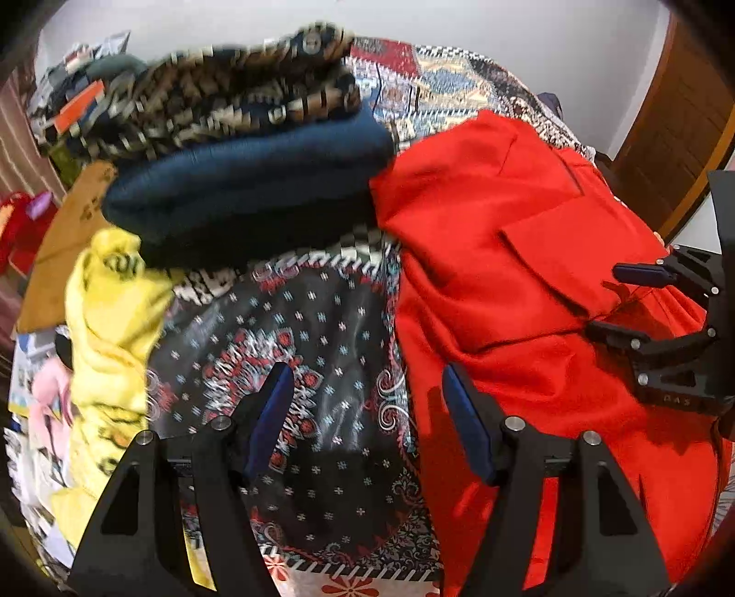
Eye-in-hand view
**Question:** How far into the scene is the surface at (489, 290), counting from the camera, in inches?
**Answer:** around 6.6 in

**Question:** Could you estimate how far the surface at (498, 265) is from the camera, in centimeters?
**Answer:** around 18.5 cm

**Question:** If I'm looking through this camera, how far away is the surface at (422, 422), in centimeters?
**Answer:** around 13.7 cm

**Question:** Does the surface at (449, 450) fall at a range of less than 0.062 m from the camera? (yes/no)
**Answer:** no

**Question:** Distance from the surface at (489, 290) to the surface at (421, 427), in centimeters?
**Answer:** around 9.3 cm

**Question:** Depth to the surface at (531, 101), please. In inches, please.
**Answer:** around 17.2 in

